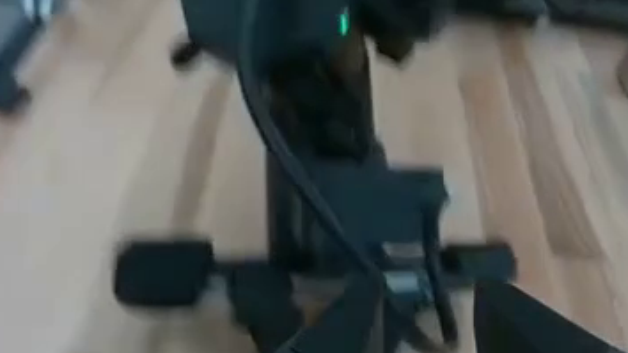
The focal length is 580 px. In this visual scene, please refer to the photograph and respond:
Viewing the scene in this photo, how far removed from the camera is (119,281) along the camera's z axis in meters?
0.24

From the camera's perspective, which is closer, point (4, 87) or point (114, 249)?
point (114, 249)

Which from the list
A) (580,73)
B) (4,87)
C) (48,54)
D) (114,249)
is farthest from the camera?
(580,73)

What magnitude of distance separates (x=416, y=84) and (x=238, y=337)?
25.3 cm

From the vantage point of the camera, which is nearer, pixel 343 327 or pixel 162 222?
pixel 343 327

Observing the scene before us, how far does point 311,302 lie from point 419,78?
0.865 ft

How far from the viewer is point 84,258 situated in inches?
12.58

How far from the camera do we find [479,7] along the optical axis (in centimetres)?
53.0

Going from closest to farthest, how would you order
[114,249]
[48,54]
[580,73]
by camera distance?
[114,249] → [48,54] → [580,73]

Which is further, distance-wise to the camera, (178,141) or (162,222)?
(178,141)

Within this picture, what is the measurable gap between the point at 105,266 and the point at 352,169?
0.16 m

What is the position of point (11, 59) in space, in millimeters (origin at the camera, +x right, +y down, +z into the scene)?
(-206, -80, 420)

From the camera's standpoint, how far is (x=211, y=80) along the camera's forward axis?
0.43m

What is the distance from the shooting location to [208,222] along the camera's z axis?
0.34 m

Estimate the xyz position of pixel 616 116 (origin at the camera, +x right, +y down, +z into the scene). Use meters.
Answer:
(0.252, -0.051, 0.457)

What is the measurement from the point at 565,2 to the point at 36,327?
51.9 centimetres

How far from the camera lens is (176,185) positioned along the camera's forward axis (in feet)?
1.18

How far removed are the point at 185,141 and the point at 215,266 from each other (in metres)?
0.16

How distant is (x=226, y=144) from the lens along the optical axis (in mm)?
388

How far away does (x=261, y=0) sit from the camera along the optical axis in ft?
0.67

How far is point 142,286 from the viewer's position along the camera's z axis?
0.24 meters

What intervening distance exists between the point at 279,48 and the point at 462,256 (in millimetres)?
135

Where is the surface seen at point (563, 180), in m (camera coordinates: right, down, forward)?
(0.180, 0.002, 0.399)
